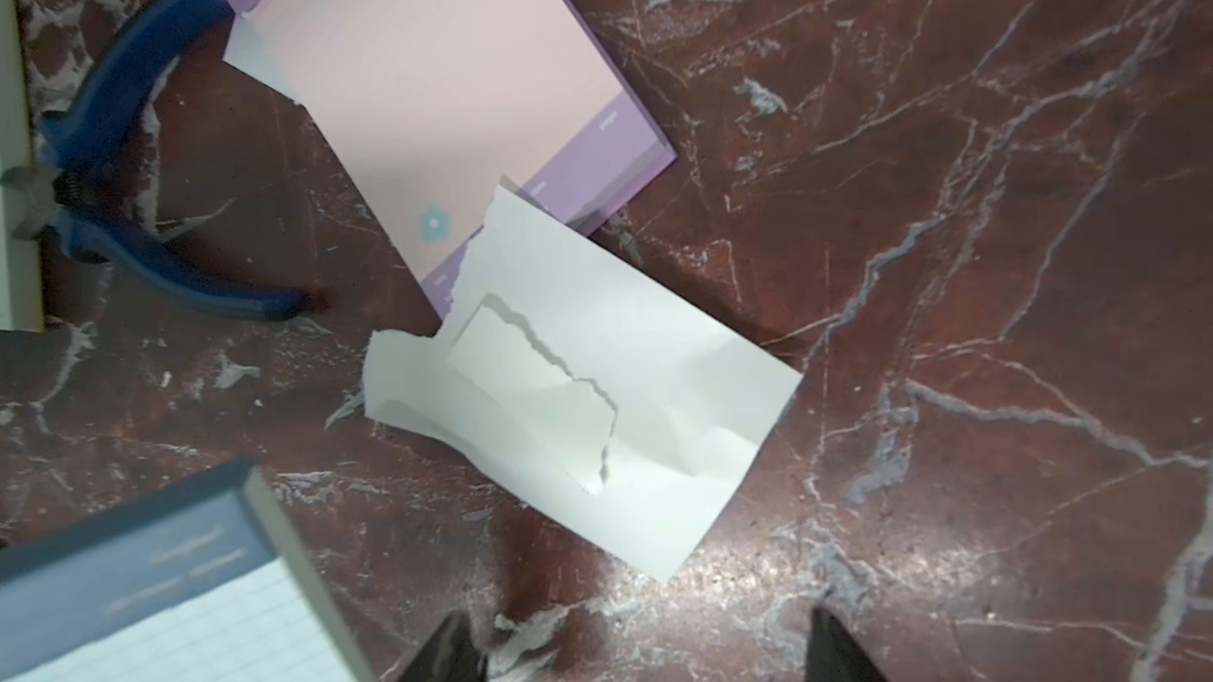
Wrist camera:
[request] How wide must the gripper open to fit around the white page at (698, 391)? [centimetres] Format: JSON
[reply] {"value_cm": 10.7}
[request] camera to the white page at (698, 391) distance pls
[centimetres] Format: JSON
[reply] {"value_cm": 18.2}
